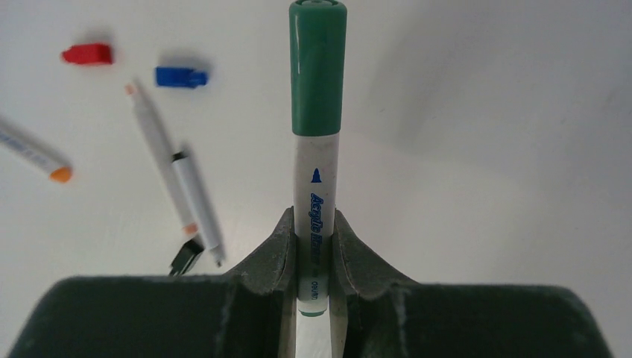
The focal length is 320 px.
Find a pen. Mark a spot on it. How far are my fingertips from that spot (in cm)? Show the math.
Where the fingertips would meet: at (315, 215), depth: about 14.9 cm
Pen: at (182, 163), depth: about 22.0 cm
Ahead = object depth - fingertip depth = 22.0 - 14.9 = 7.1 cm
Right of the fingertips: about -9.1 cm
Down from the fingertips: about -2.7 cm
Distance = sqrt(ahead^2 + right^2 + down^2) = sqrt(7.1^2 + (-9.1)^2 + (-2.7)^2) = 11.9 cm
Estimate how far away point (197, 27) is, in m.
0.203
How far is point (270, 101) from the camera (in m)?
0.201
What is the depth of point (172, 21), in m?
0.206
